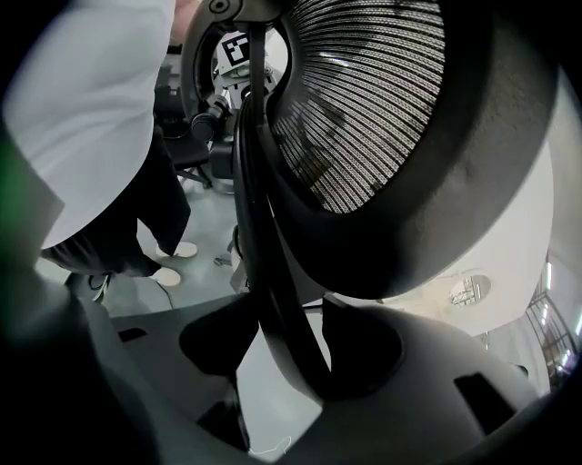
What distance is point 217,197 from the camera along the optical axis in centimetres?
110.8

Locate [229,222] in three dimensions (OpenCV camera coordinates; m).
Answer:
(-0.512, -0.061, 1.065)

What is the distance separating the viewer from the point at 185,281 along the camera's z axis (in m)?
0.73

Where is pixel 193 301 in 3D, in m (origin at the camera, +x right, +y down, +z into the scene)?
(-0.616, 0.452, 0.688)

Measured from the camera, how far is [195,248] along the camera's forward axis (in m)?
0.87

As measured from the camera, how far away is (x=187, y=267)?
77.9 cm

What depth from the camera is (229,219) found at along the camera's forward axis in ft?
3.52

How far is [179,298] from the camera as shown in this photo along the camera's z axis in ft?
2.14

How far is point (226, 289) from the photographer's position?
834 millimetres

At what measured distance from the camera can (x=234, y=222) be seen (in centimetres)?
107.6

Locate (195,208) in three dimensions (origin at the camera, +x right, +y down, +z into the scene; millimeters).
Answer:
(-797, -174, 985)

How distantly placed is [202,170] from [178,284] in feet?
3.17

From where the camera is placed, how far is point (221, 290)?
2.670 ft
